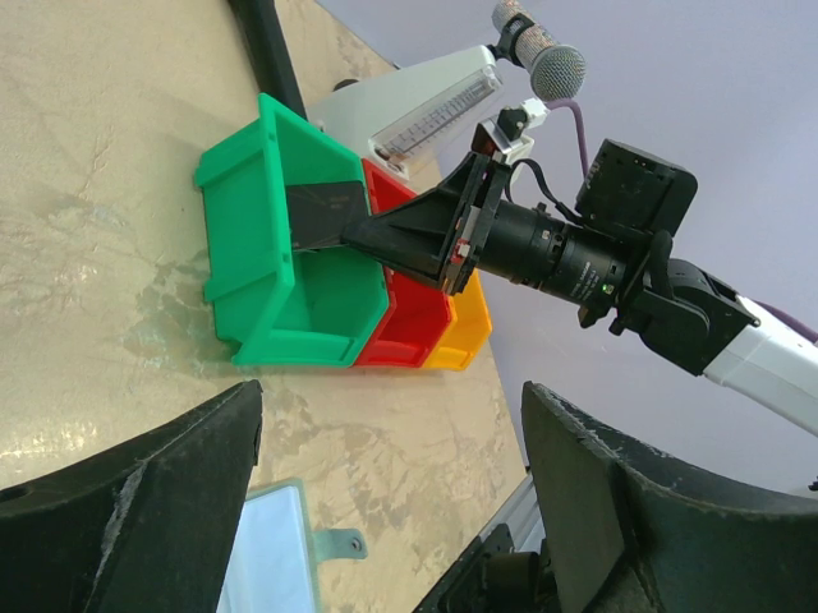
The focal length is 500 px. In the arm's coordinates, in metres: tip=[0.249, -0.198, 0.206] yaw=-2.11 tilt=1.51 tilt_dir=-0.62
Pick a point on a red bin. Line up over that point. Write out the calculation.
Red bin: at (416, 319)
Going straight down, the gripper lands at: (53, 493)
Gap right in the picture ≈ 0.250 m
Gap up in the picture ≈ 0.230 m
Picture right, in the arm's axes = (cos(yaw), sin(yaw)) = (cos(-2.11), sin(-2.11)) = (-0.513, -0.858)
Picture up, in the arm's axes = (-sin(yaw), cos(yaw)) = (0.858, -0.513)
Move = gap right · picture right + gap up · picture up = 0.250 · (-0.513, -0.858) + 0.230 · (0.858, -0.513) = (0.069, -0.332) m
Target = tip + move = (0.249, -0.198) + (0.069, -0.332) = (0.318, -0.530) m
Length of the move = √(0.069² + (-0.332)²) = 0.339 m
Lined up before moving (within 0.02 m)? 0.339 ≥ 0.02, so no
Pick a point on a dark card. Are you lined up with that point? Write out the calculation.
Dark card: at (322, 207)
Going straight down, the gripper lands at: (53, 493)
Gap right in the picture ≈ 0.074 m
Gap up in the picture ≈ 0.223 m
Picture right, in the arm's axes = (cos(yaw), sin(yaw)) = (cos(-2.11), sin(-2.11)) = (-0.513, -0.858)
Picture up, in the arm's axes = (-sin(yaw), cos(yaw)) = (0.858, -0.513)
Move = gap right · picture right + gap up · picture up = 0.074 · (-0.513, -0.858) + 0.223 · (0.858, -0.513) = (0.153, -0.178) m
Target = tip + move = (0.249, -0.198) + (0.153, -0.178) = (0.402, -0.376) m
Length of the move = √(0.153² + (-0.178)²) = 0.235 m
Lined up (within 0.02 m)? 0.235 ≥ 0.02, so no
